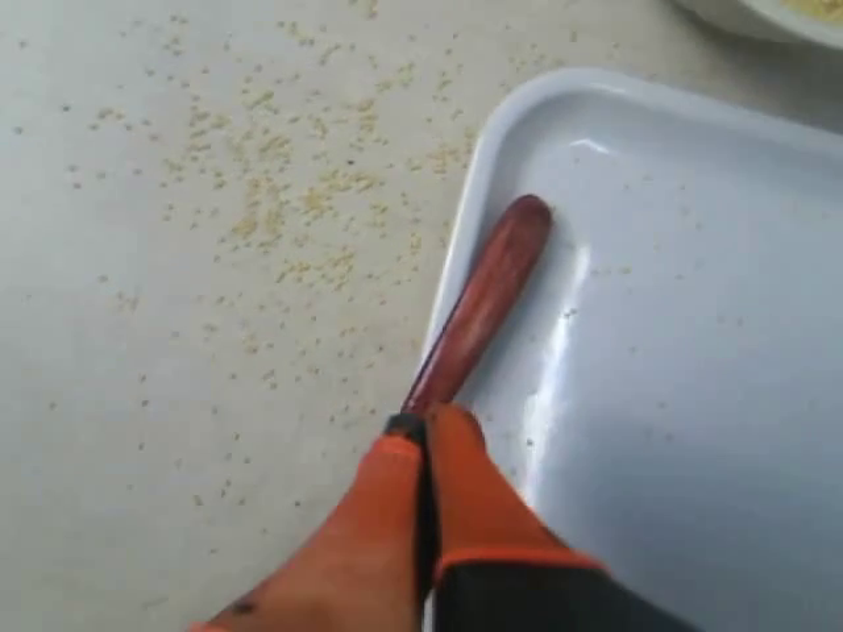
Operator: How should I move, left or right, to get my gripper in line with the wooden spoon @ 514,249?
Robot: right
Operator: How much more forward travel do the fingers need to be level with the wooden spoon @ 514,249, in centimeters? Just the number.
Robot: 6.9
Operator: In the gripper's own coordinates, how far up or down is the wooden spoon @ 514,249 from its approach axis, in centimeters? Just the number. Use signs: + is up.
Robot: 2.2
